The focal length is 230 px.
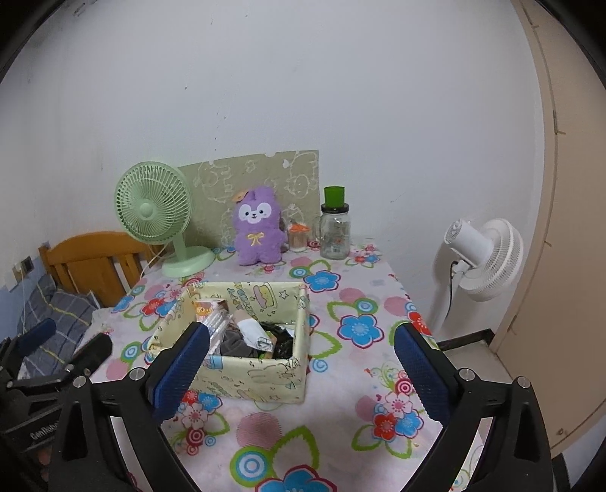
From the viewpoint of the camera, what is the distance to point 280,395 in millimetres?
249

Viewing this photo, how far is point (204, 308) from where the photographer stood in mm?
344

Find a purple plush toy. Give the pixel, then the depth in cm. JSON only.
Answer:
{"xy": [258, 230], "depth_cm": 59.9}

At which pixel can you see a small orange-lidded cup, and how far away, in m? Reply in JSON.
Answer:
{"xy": [297, 238], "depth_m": 0.652}

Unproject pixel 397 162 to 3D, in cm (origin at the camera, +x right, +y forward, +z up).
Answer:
(29.9, 63.4, 30.0)

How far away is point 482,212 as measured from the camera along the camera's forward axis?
0.699 metres

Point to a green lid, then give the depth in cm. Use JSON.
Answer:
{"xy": [335, 197], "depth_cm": 55.0}

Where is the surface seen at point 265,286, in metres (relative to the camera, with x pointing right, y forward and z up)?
(-0.055, 0.354, -0.041)

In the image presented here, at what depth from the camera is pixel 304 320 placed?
0.287 meters

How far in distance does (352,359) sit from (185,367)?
29.5cm

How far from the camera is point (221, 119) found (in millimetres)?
564

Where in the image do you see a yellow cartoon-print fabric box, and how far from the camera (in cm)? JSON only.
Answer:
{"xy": [261, 374], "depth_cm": 22.7}

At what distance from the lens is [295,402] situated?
0.844 feet

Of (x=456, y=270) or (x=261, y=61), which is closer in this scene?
(x=261, y=61)

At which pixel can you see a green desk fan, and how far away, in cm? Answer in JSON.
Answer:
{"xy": [159, 216], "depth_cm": 46.6}

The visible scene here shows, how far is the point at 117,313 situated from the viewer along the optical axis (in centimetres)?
43.8

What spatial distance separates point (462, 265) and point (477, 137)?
18.68 inches

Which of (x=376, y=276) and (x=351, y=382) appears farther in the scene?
(x=376, y=276)

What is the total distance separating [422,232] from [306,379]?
0.660 meters

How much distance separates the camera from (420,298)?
867 millimetres

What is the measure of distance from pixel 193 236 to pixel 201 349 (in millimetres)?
715

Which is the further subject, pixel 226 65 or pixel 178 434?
pixel 226 65

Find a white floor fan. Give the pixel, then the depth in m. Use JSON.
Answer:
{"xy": [480, 257], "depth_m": 0.564}
